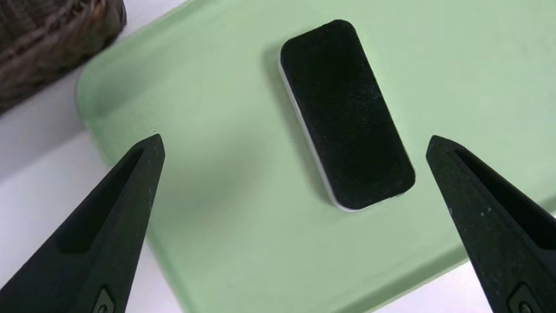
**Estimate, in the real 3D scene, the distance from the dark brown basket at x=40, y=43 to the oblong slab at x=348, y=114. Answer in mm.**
roughly 184 millimetres

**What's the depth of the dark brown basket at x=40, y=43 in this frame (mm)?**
roughly 182 millimetres

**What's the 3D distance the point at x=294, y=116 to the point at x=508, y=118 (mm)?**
roughly 157 millimetres

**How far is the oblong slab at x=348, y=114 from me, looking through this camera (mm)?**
roughly 240 millimetres

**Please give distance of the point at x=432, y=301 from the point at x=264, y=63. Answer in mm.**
roughly 218 millimetres

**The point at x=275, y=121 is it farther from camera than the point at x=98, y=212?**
yes

